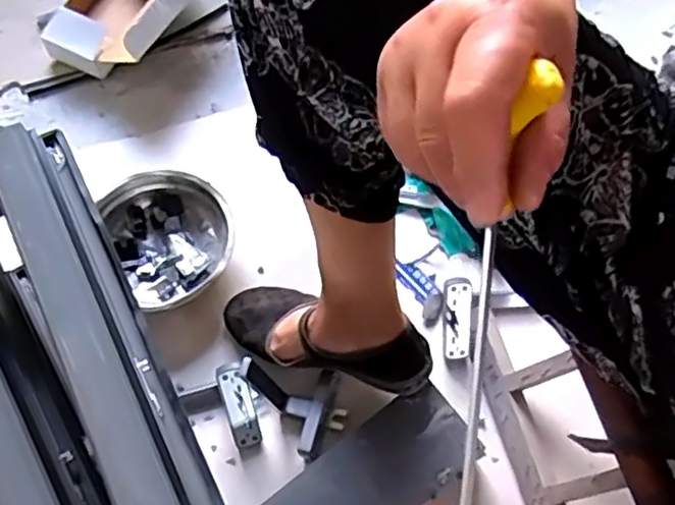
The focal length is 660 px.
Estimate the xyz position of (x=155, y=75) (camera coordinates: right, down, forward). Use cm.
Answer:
(-26.8, -26.0, 97.6)

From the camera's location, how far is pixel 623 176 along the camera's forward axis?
0.44m

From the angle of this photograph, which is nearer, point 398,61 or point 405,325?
point 398,61

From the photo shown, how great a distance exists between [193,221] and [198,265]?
0.06 m

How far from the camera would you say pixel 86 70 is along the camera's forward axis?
95.1 cm

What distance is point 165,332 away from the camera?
812 millimetres

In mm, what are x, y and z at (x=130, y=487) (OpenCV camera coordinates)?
(-153, 174, 491)

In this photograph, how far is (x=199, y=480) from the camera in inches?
20.98

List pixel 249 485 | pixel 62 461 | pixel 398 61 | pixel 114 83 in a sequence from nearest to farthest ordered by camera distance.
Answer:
pixel 398 61 < pixel 62 461 < pixel 249 485 < pixel 114 83

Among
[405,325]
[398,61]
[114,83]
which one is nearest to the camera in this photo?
[398,61]

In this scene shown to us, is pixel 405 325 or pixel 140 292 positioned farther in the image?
pixel 140 292

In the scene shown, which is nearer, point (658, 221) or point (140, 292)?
point (658, 221)

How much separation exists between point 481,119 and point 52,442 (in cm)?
53.8

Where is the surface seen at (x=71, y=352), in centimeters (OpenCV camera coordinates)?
(-21.6, 8.2, 53.9)

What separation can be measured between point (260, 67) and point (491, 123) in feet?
0.97

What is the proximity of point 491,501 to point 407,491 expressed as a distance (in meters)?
0.12

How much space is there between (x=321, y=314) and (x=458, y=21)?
0.47 metres

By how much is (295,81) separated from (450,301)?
0.38 metres

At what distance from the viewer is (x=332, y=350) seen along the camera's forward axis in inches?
27.72

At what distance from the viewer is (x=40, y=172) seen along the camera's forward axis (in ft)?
2.00

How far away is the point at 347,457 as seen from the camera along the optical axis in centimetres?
70.5

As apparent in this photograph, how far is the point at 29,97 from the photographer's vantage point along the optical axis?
3.114 ft

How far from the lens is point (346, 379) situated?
2.575 ft
